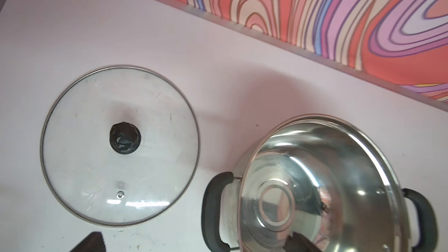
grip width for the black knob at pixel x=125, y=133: 0.042 metres.
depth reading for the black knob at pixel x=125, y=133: 0.283 metres.
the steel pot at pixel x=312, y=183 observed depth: 0.386 metres.
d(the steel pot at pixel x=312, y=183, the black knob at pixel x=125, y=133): 0.354 metres.
